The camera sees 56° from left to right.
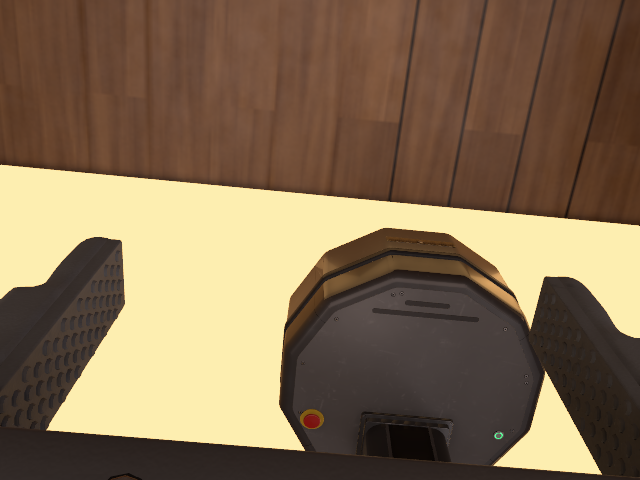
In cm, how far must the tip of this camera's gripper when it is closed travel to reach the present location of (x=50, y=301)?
7.0

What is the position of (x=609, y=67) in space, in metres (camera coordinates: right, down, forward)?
(0.576, -0.343, 1.204)

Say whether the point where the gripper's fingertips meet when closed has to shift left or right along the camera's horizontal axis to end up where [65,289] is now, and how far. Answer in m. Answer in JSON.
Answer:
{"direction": "left", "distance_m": 0.058}

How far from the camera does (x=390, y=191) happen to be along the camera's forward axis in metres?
1.309

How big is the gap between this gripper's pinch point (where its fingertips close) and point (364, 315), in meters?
0.958

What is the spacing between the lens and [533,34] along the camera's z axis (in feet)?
3.882

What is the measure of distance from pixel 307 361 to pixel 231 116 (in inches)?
20.58

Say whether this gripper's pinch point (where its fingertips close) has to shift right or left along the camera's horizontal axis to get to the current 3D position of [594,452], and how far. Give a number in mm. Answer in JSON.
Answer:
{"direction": "right", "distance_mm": 53}

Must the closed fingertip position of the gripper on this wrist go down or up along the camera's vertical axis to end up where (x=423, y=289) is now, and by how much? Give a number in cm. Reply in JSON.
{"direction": "down", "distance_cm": 7.6}

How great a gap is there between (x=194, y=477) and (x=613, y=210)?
55.56 inches

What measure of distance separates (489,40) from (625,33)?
0.263 metres

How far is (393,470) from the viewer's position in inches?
2.88

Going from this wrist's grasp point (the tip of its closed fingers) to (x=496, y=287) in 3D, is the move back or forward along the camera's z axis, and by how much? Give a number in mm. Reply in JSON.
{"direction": "forward", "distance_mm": 994}

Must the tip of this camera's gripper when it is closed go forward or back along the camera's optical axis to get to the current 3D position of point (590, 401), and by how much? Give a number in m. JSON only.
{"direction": "back", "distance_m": 0.034}

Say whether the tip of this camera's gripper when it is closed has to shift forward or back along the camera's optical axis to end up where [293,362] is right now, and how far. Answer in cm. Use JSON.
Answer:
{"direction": "forward", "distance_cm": 98.8}

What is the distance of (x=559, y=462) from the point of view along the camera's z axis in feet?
5.113

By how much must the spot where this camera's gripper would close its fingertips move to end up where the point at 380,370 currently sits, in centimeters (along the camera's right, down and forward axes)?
(11.2, 23.5, 99.1)

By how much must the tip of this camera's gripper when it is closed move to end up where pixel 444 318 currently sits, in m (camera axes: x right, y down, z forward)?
(0.225, 0.130, 0.945)

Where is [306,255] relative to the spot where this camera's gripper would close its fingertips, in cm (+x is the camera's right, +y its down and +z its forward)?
(-3.3, 2.1, 118.7)

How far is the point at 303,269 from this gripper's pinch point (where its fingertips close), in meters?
1.202
